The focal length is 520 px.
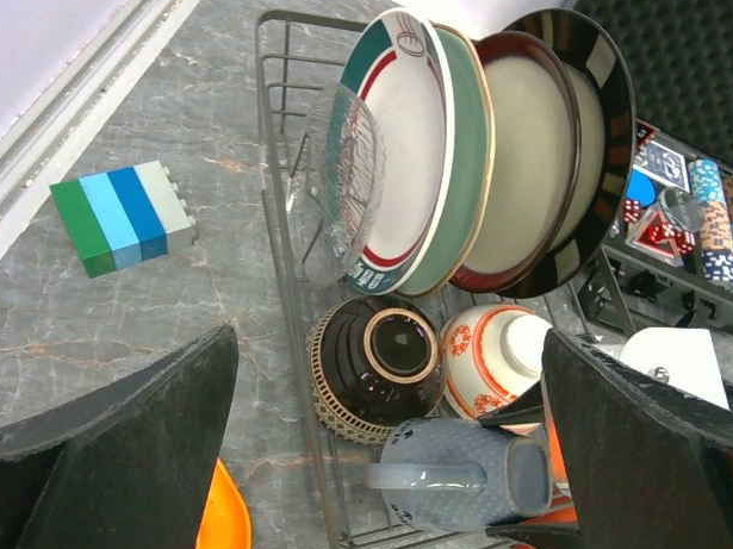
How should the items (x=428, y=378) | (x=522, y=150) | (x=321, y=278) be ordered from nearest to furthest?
(x=428, y=378), (x=522, y=150), (x=321, y=278)

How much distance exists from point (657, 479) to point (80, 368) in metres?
0.37

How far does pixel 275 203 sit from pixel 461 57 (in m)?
0.21

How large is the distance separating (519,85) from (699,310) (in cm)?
31.6

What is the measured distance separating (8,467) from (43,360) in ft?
1.12

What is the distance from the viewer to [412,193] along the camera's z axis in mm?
341

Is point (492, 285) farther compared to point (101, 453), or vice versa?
point (492, 285)

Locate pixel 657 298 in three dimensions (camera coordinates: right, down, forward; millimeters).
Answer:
(302, 25, 512)

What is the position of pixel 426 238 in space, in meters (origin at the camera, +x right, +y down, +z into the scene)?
(0.036, -0.021, 0.307)

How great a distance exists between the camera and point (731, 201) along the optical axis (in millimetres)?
579

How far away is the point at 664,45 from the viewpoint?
1.803ft

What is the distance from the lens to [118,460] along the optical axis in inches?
3.40

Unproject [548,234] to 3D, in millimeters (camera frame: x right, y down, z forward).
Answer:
(123, -27, 339)

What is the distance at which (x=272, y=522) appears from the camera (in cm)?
35.1

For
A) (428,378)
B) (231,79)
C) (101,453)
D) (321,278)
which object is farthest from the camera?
(231,79)

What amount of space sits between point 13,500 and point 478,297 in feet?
1.46

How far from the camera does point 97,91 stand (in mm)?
475

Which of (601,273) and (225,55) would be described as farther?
(225,55)

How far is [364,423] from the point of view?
0.34 m

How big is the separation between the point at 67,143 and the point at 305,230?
208mm

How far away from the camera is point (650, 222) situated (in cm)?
51.7

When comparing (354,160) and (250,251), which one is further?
(250,251)

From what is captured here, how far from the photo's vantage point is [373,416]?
0.34 meters
